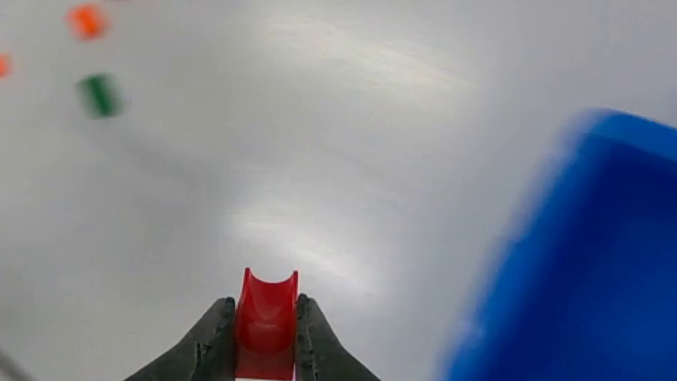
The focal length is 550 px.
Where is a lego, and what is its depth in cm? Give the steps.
Pixel: (100, 94)
Edges: (91, 75), (109, 117)
Span in the image = √((109 − 91)² + (117 − 75)²) = 46 px
Actual span ≈ 4.0 cm
Distance = focal length × actual span ÷ span in the image = 550 × 4.0 ÷ 46 = 47.8 cm
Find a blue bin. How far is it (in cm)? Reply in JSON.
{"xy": [610, 287], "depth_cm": 28.3}
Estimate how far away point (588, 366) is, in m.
0.292
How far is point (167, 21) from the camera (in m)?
0.420
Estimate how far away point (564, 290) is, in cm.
29.4
